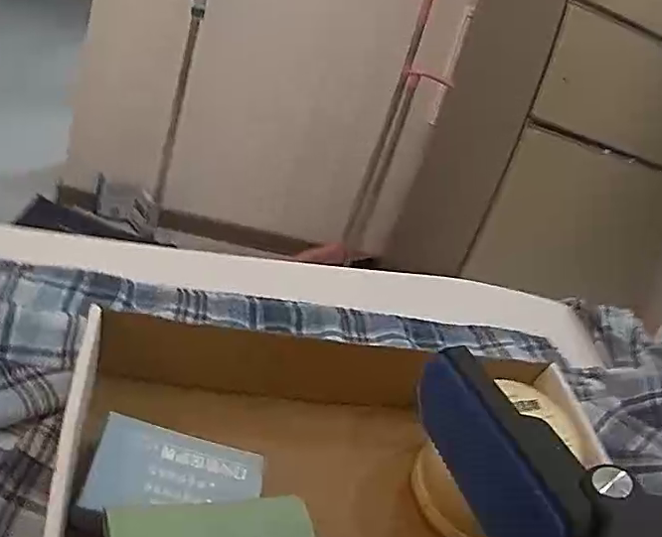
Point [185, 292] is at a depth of 0.337 meters.
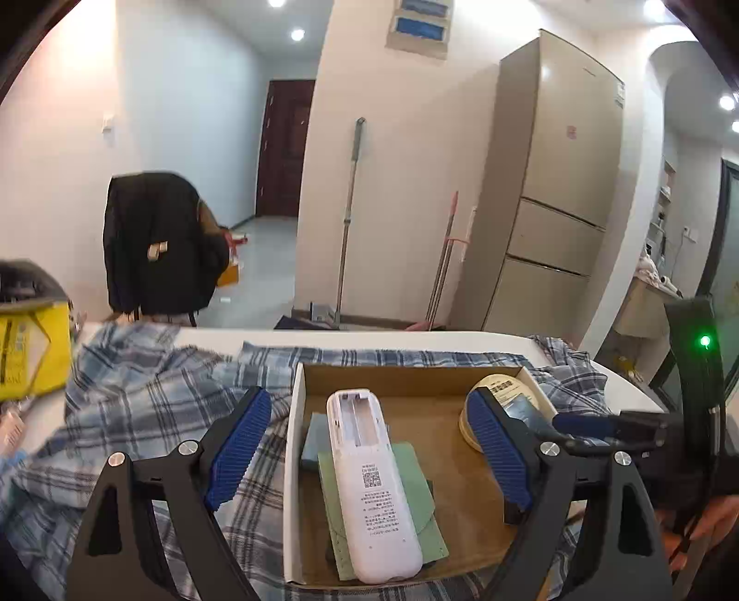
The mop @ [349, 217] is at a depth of 1.415 meters.
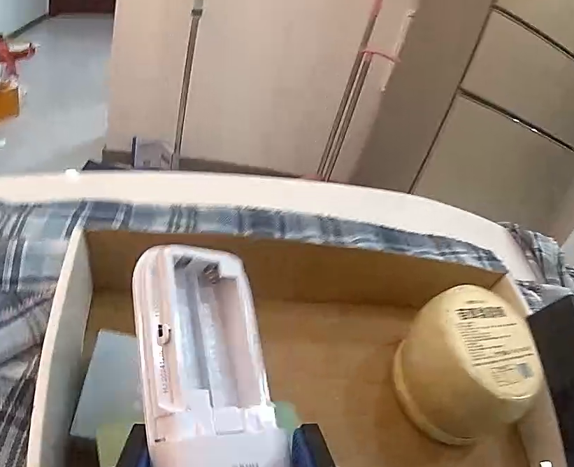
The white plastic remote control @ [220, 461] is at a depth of 0.090 meters.
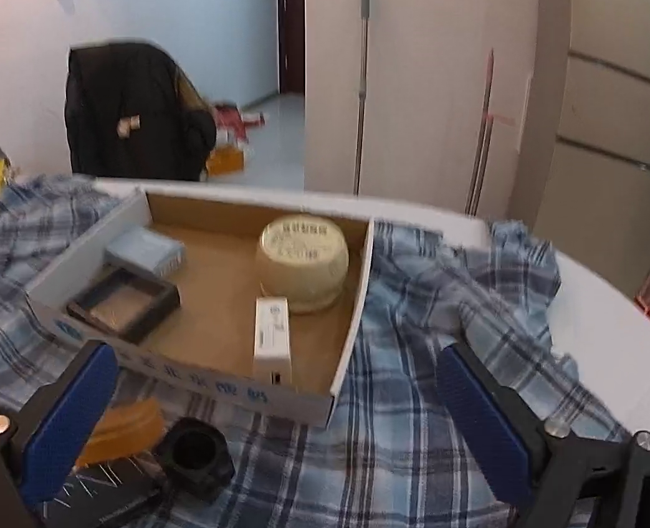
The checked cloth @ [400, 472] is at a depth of 0.197 meters.
